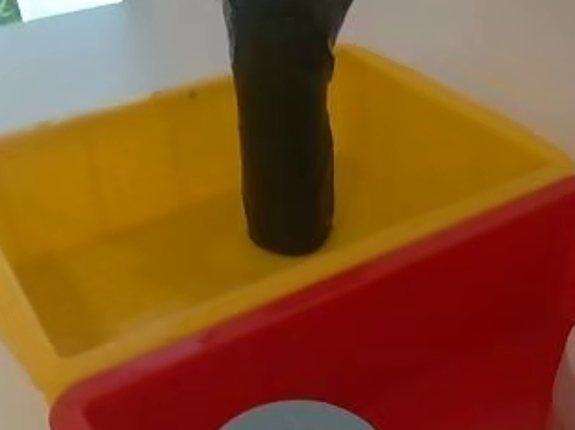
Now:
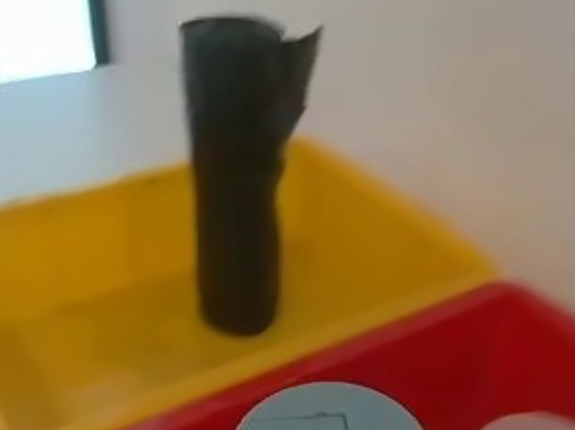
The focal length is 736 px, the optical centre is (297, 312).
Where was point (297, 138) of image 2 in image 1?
[346, 40]
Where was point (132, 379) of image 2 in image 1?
[181, 302]
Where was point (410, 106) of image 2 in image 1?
[465, 2]
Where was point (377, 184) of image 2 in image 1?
[433, 83]
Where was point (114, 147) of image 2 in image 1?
[148, 74]
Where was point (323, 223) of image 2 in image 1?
[375, 133]
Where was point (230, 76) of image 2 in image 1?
out of view
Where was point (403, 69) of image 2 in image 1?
out of view
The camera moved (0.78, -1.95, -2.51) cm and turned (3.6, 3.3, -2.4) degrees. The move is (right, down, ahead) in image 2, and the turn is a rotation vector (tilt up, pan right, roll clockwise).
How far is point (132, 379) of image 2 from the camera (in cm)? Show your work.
Match in image 1: (181, 302)
Lens distortion: small
With the camera's turn undone = (181, 302) rotated by (-3.6, -3.3, 2.4) degrees = (137, 343)
Parallax in y = 343 - 379 = -36 px
Pixels from centre = 343 - 312 = 31 px
Depth = (focal length * move down - pixels from centre * move ahead) / parallax = (736 * (-1.95) - 31 * (-2.51)) / (-36) = (-1435.2 - (-77.81)) / (-36) = -1357.39 / (-36) = 37.7 cm
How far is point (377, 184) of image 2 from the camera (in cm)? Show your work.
Match in image 1: (433, 83)
Lens distortion: small
With the camera's turn undone = (433, 83) rotated by (-3.6, -3.3, 2.4) degrees = (396, 139)
Parallax in y = 139 - 184 = -45 px
Pixels from centre = 139 - 312 = -173 px
Depth = (focal length * move down - pixels from centre * move ahead) / parallax = (736 * (-1.95) - (-173) * (-2.51)) / (-45) = (-1435.2 - 434.23) / (-45) = -1869.43 / (-45) = 41.5 cm
